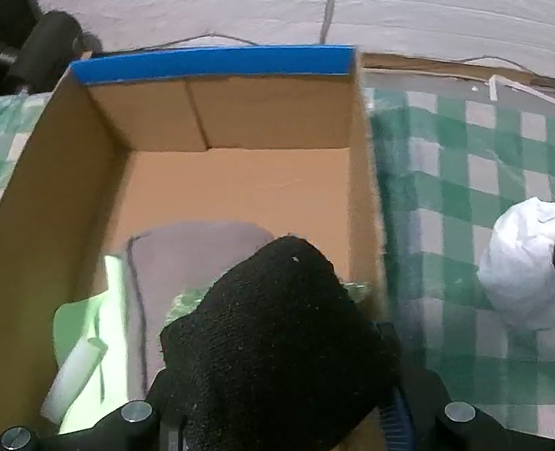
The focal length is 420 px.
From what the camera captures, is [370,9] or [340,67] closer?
[340,67]

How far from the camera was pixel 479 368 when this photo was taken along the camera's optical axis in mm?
255

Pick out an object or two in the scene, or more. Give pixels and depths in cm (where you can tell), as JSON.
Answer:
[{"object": "grey cloth", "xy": [189, 250], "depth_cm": 29.2}, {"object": "open cardboard box", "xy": [229, 120], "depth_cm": 33.5}, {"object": "black knitted cloth", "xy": [276, 349], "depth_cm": 9.0}, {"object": "bag", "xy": [527, 270]}]

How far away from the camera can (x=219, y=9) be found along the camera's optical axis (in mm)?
843

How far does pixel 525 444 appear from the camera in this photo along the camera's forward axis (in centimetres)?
6.8

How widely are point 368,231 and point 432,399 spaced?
0.136 m

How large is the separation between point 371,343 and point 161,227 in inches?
9.60

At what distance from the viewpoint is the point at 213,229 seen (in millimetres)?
308

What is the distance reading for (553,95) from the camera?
0.865 meters

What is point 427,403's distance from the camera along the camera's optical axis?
0.085 meters

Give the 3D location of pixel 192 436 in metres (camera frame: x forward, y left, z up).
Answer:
(0.078, 0.018, -0.044)

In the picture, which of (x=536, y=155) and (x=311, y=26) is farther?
(x=311, y=26)

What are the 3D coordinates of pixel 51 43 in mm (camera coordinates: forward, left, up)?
(768, 505, 399)

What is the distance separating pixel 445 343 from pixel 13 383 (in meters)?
0.293

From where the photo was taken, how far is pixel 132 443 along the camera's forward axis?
7.1cm

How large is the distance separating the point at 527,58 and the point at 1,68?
122.1 centimetres

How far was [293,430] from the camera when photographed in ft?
0.282

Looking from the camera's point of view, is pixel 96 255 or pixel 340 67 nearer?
pixel 340 67
